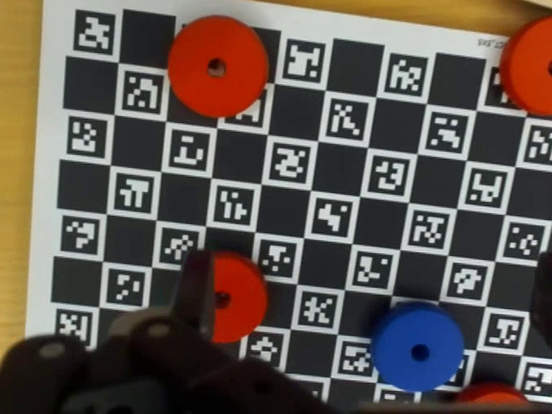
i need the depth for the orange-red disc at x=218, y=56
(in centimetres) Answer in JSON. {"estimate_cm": 22.0}
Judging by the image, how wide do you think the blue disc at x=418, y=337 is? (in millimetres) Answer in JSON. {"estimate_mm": 38}
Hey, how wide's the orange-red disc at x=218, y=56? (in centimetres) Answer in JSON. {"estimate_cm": 3.7}
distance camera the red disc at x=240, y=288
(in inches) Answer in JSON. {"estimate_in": 9.3}
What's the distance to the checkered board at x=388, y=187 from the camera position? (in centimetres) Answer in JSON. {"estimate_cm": 24.0}
